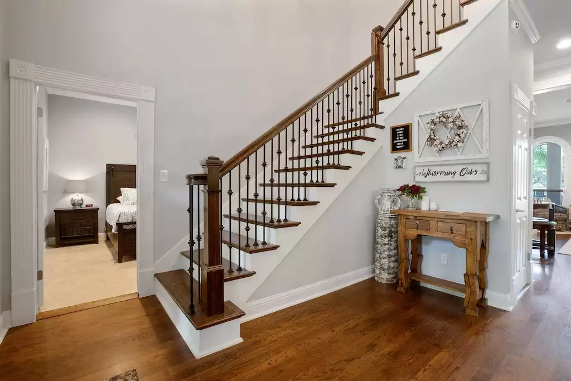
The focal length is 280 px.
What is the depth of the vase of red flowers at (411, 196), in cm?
305.7
